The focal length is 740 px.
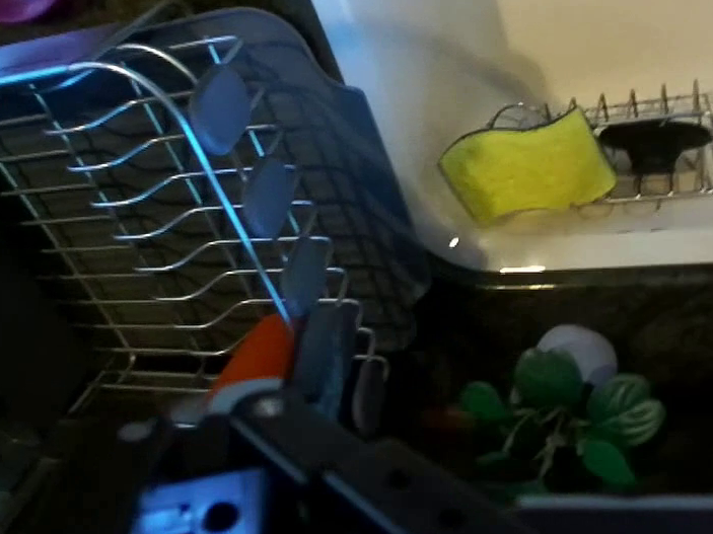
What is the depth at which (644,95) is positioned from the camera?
2.121ft

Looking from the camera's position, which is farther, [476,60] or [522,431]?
[476,60]

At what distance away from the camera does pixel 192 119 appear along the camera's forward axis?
1.269ft

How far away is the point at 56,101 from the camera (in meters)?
0.552

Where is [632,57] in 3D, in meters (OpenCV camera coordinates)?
(0.241, -0.183, 0.635)

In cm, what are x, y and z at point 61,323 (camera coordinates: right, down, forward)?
(-27.8, 5.3, 72.0)

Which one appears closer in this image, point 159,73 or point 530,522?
point 530,522

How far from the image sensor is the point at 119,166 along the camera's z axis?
580mm

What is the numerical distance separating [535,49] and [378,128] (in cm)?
24.1

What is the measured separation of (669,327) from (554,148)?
0.523 ft

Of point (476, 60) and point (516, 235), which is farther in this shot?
point (476, 60)

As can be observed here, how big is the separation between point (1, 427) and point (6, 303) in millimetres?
110

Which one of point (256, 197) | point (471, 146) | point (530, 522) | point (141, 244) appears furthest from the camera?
point (141, 244)

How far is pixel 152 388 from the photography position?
70.1cm

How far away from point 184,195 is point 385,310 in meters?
0.180

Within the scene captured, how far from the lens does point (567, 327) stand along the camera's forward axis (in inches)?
22.46

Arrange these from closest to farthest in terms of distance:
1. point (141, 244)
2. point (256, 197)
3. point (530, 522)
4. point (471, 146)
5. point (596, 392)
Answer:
1. point (530, 522)
2. point (256, 197)
3. point (596, 392)
4. point (471, 146)
5. point (141, 244)

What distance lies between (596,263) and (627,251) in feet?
0.078

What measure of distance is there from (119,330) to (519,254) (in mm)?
386

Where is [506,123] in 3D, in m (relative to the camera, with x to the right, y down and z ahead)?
(0.138, -0.132, 0.673)

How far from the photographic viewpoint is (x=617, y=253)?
54.8 cm

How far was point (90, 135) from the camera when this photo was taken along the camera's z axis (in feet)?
1.865

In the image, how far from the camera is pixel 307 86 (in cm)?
47.7
